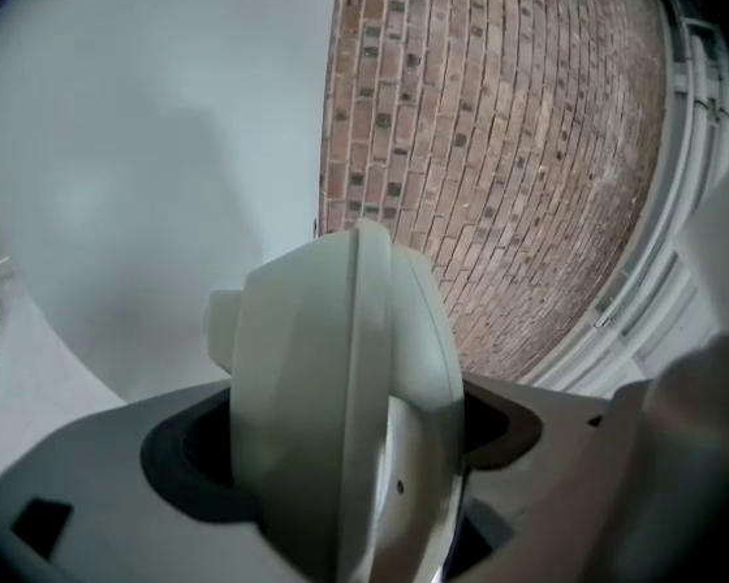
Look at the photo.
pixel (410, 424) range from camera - 6 cm.
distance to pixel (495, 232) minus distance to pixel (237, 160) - 51 cm.
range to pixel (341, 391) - 6 cm.
